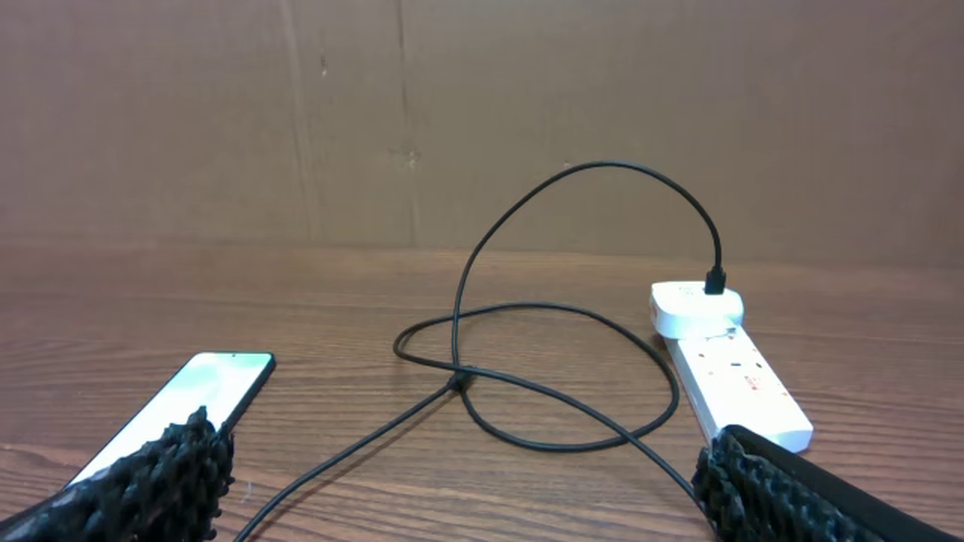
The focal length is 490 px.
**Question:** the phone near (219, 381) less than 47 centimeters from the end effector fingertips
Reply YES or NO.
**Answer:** YES

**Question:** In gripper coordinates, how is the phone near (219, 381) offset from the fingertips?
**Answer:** 21.1 centimeters to the left / 17.5 centimeters down / 24.6 centimeters forward

